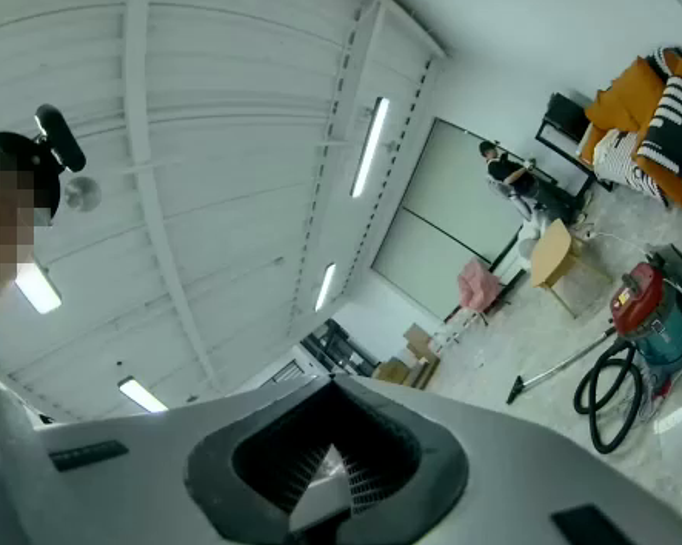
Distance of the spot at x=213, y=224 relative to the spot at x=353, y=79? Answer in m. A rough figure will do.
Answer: 2.0 m.
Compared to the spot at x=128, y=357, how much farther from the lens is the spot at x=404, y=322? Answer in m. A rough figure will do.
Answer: 3.7 m.
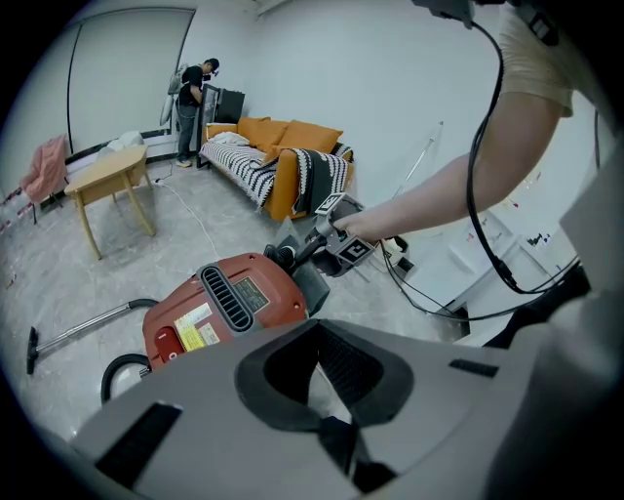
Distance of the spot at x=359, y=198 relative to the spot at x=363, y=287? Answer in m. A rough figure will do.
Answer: 0.7 m.
